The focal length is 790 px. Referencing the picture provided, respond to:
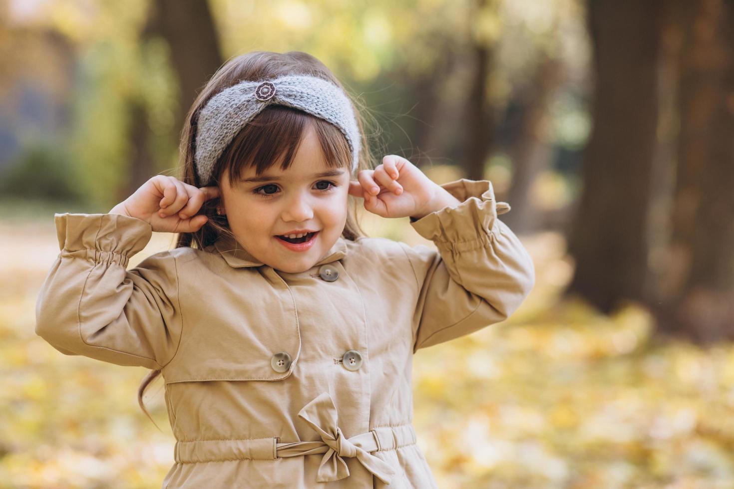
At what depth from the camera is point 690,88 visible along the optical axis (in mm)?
5637

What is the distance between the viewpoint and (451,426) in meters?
4.24

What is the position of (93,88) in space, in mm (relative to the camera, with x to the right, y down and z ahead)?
(-6708, -3822, 19297)

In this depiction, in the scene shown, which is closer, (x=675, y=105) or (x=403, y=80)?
(x=675, y=105)

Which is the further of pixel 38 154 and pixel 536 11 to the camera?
pixel 38 154

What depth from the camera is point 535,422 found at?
14.3 feet

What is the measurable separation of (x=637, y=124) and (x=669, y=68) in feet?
2.00

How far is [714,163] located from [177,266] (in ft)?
15.5

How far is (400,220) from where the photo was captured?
1118 centimetres

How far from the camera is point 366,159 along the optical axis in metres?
2.25

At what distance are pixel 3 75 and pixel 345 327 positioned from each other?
21948 millimetres

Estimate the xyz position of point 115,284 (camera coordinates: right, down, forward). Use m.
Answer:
(-0.56, 0.09, 1.74)

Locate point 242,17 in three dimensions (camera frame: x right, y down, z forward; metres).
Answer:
(-1.59, -2.92, 10.10)

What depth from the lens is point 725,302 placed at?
18.5ft

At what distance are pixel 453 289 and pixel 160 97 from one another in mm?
12133

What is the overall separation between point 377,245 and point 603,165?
5539 millimetres

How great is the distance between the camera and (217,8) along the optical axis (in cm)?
850

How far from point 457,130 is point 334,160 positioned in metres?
22.2

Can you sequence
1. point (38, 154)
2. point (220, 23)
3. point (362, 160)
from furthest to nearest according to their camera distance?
point (38, 154) > point (220, 23) > point (362, 160)

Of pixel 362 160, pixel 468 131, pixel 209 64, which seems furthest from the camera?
pixel 468 131

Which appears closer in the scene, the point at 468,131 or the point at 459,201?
the point at 459,201

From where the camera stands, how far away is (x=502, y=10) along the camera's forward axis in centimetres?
1101

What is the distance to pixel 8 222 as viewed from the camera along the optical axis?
52.8 feet
